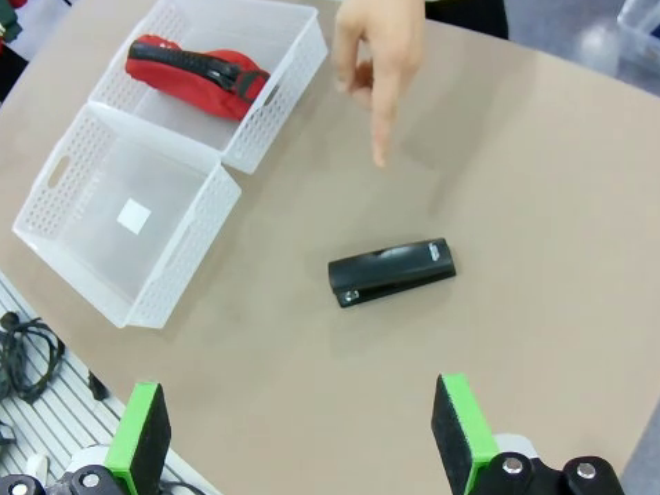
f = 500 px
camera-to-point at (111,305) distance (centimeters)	54.3
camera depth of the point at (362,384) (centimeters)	46.9
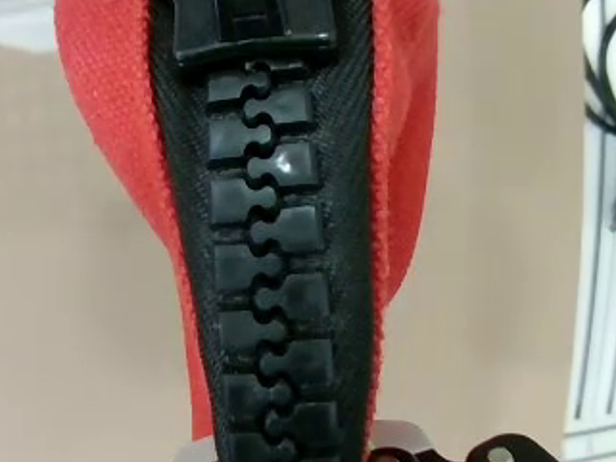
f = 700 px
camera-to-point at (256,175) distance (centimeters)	7.7
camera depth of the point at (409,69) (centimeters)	11.0
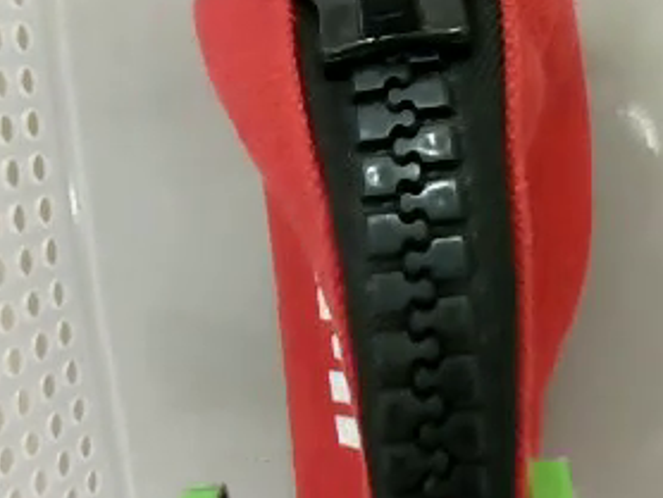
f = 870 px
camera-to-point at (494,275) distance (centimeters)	11.9
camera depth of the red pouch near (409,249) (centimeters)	12.0
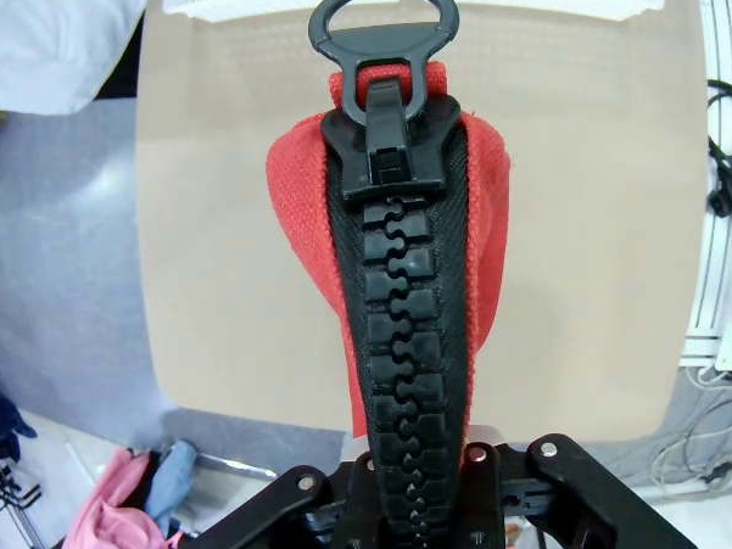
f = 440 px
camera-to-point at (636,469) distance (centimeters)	133.0
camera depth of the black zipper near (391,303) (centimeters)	7.9
